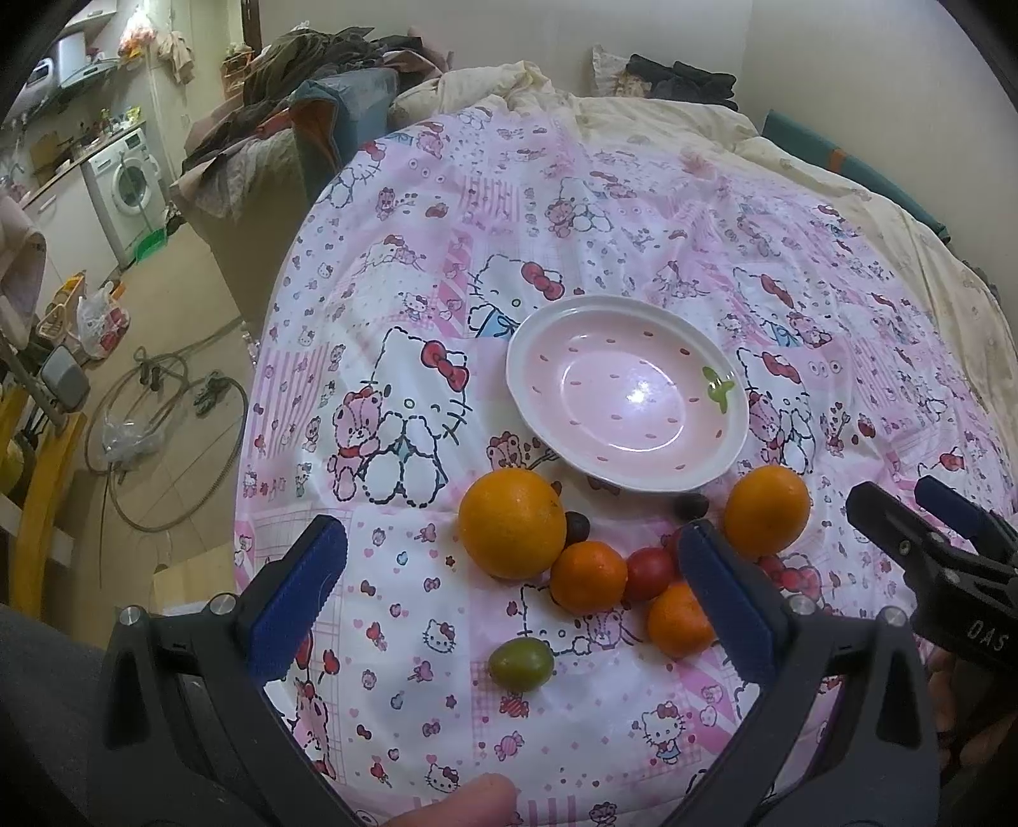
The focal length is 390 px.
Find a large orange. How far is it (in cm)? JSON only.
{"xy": [513, 523], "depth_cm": 18.7}
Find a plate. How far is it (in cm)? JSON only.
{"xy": [627, 408], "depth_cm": 30.0}
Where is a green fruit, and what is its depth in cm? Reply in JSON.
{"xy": [520, 662], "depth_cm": 15.9}
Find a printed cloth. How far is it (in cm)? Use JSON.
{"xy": [395, 306], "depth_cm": 30.4}
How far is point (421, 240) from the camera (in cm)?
38.1
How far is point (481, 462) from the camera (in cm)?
25.1
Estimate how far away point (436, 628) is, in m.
0.181
